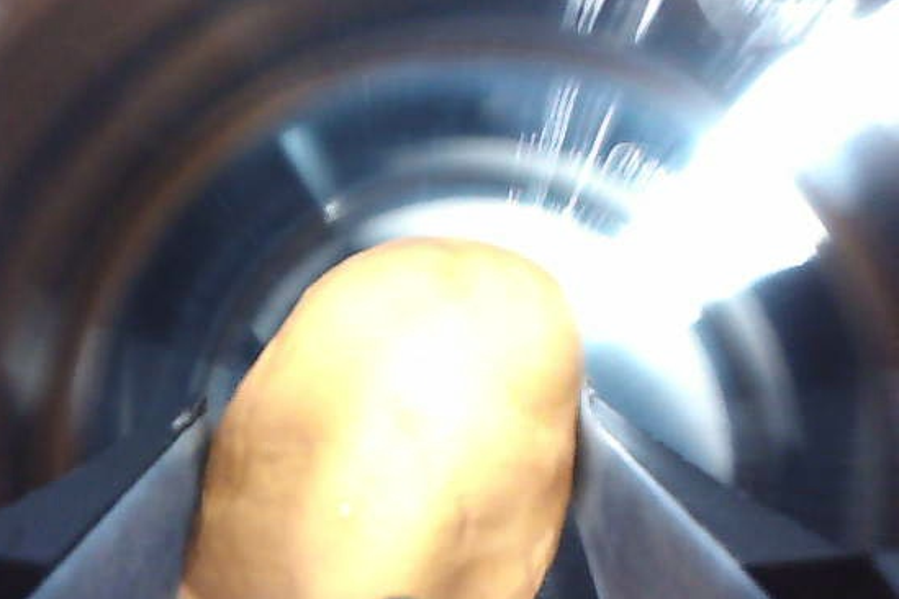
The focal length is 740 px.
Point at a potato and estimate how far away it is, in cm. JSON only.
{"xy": [392, 460], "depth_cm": 10.0}
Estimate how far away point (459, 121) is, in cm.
18.5
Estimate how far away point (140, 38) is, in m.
0.144
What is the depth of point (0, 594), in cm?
7.6
